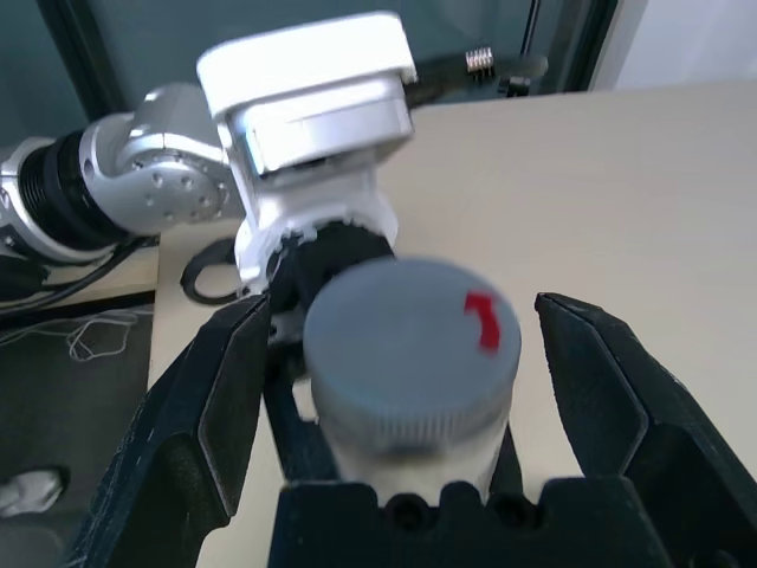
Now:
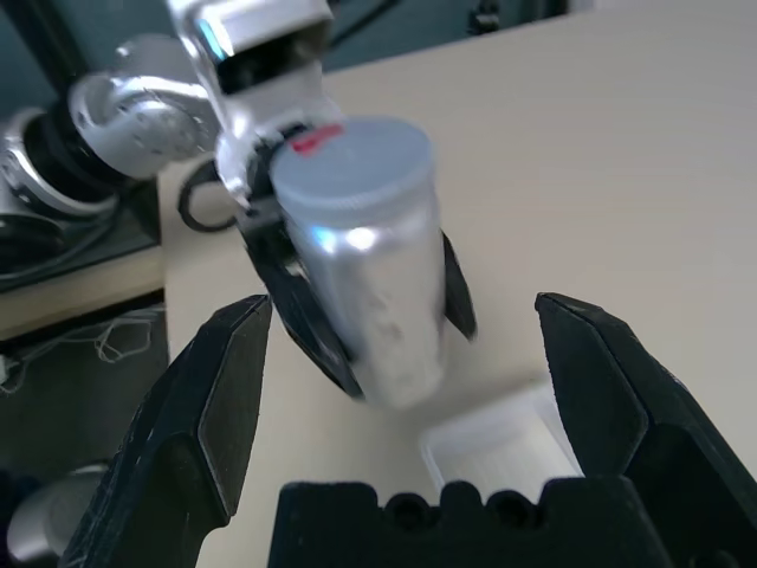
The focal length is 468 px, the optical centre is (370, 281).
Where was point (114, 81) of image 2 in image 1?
[134, 133]
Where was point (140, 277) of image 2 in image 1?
[126, 277]
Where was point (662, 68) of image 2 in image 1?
[686, 161]
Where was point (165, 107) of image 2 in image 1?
[185, 169]
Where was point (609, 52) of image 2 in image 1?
[635, 136]
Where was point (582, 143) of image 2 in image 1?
[602, 230]
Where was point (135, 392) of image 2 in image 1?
[102, 397]
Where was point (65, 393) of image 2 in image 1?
[27, 388]
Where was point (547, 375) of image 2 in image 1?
hidden
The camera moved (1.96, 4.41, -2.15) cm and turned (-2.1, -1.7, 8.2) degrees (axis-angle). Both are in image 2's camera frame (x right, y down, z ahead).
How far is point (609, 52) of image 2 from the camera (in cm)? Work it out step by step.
In image 1: (635, 136)
Lens distortion: small
With the camera's turn undone = (635, 136) rotated by (2.1, 1.7, -8.2) degrees = (632, 76)
Disparity in y = 76 - 52 = 24 px
Pixels from centre = 76 - 281 = -205 px
Depth = (focal length * move down - pixels from centre * move ahead) / disparity = (468 * 4.41 - (-205) * (-2.15)) / 24 = (2063.88 - 440.75) / 24 = 1623.13 / 24 = 67.6 cm
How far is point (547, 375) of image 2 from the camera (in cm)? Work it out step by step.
In image 1: hidden, so can't triangulate
Depth ≈ 33.5 cm
